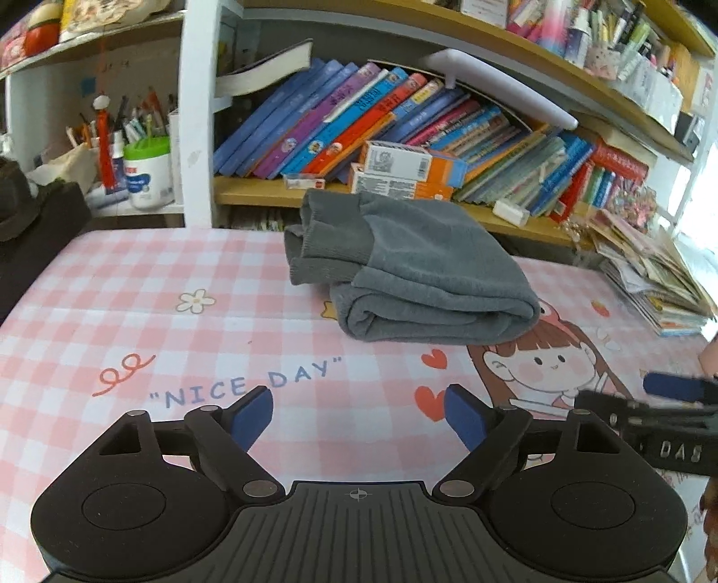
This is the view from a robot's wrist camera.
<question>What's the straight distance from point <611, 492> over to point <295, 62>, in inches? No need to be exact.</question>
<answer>18 inches</answer>
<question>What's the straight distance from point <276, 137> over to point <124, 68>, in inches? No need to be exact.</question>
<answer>17 inches</answer>
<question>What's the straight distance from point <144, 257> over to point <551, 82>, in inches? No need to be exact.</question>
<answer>27 inches</answer>
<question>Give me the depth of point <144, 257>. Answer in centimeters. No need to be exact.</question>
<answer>34 centimeters</answer>
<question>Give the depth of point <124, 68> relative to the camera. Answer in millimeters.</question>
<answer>420 millimeters</answer>
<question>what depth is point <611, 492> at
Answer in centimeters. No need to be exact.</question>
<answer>5 centimeters</answer>
